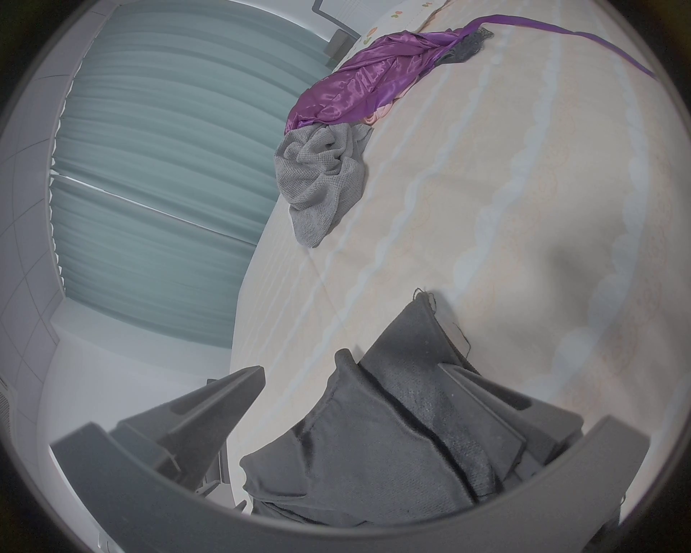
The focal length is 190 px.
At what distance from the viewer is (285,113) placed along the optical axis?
1.007 m

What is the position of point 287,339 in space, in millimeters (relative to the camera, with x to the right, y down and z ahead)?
(-97, 104, 296)

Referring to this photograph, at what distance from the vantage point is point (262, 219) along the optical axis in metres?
1.404

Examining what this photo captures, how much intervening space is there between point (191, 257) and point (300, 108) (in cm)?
169.3

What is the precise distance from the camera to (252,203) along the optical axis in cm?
131.4

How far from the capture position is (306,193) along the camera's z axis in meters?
0.239

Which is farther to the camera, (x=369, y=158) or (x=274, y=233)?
(x=274, y=233)

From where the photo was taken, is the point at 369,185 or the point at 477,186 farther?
the point at 369,185

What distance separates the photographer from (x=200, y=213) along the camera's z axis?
120.3 centimetres

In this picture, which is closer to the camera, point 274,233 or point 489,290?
point 489,290

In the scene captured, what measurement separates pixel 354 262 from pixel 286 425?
0.251m

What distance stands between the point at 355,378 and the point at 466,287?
0.101m

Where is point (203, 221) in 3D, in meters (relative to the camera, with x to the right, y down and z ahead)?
(-1.146, -0.451, 1.243)

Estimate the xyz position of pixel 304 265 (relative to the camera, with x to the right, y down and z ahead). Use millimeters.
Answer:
(-72, -21, 320)

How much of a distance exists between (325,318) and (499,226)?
190mm

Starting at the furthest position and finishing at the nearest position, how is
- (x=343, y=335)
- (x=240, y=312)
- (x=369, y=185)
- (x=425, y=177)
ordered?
(x=240, y=312)
(x=369, y=185)
(x=343, y=335)
(x=425, y=177)

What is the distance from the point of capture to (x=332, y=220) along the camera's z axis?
0.255 meters

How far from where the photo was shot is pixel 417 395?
0.095 metres

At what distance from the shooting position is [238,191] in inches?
48.20

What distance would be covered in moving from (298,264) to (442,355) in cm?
30.3

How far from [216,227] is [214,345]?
5.166ft

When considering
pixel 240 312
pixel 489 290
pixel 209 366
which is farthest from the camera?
pixel 209 366

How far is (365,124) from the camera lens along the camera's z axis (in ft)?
0.910
